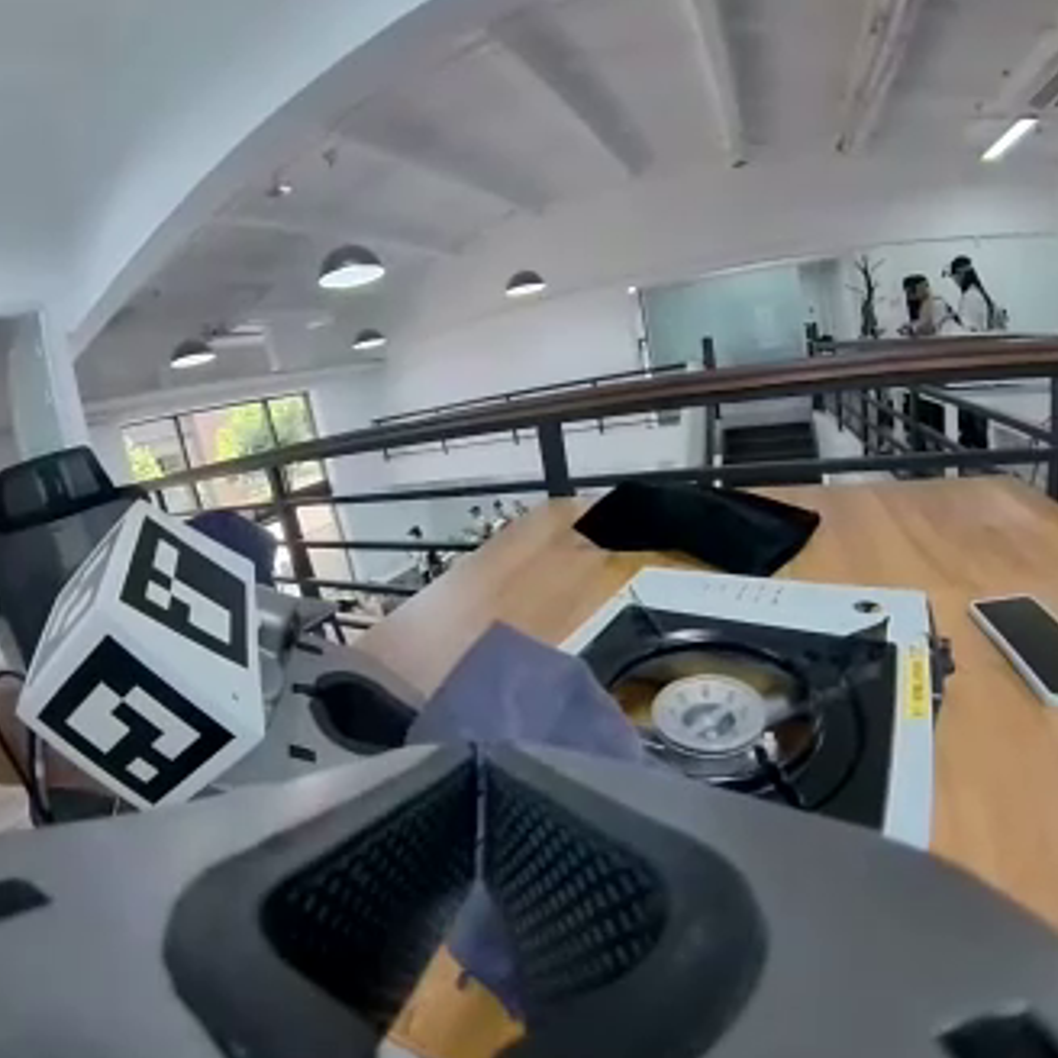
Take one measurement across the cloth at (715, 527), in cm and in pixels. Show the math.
True span: about 30.0 cm
Edge pixels: (595, 505), (801, 544)
Span in the image = sqrt((801 - 595)^2 + (544 - 505)^2) = 210 px
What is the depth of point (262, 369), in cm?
582.6
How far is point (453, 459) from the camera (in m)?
6.346
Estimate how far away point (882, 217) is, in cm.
423.9
